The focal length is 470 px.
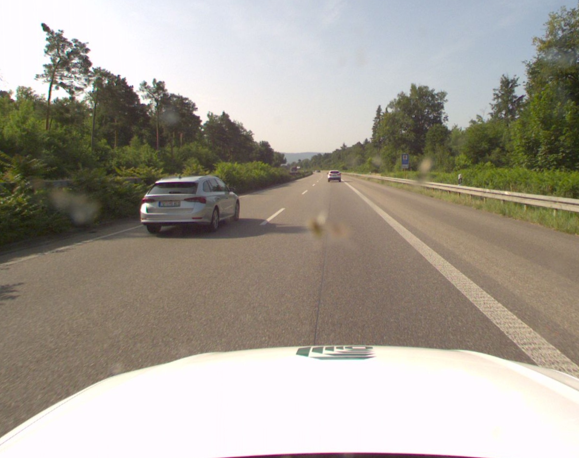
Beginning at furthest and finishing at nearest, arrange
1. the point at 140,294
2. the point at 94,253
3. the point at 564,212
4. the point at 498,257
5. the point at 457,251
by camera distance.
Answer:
1. the point at 564,212
2. the point at 94,253
3. the point at 457,251
4. the point at 498,257
5. the point at 140,294

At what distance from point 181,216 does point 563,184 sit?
11.3 meters

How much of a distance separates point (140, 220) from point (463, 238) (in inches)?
270

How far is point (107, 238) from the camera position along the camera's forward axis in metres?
11.8

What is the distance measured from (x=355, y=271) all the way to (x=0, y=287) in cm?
490

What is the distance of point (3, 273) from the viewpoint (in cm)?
801

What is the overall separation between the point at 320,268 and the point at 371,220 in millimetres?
7007

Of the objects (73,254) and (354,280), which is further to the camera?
(73,254)

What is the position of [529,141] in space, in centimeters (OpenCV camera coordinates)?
(1173, -418, 2161)

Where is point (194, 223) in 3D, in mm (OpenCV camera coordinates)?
(-2060, -164, 10645)

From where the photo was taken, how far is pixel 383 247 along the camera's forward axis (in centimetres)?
913

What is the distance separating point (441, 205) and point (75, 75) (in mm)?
59554

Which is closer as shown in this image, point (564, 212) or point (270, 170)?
point (564, 212)

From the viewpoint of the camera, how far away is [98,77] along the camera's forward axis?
71950mm

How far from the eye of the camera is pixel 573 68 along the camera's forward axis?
39.2 metres

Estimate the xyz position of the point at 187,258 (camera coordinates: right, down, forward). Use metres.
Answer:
(-1.75, 0.48, 8.58)

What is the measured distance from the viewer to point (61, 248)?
406 inches

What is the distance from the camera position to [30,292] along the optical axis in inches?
259

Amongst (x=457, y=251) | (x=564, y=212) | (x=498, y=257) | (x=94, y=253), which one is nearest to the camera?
(x=498, y=257)

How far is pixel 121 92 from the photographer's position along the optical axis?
79.1 m

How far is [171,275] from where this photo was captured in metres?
7.19

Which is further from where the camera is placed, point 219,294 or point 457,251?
point 457,251

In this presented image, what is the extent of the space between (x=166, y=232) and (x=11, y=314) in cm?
447
